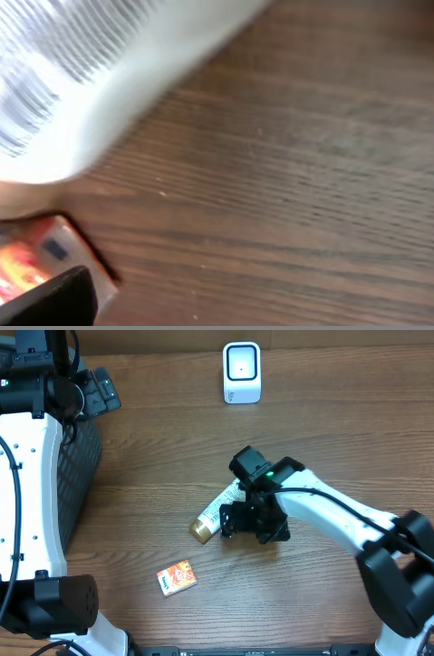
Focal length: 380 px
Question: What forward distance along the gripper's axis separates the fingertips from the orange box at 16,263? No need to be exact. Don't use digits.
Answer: Six centimetres

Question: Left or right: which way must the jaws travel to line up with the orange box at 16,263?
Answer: Left

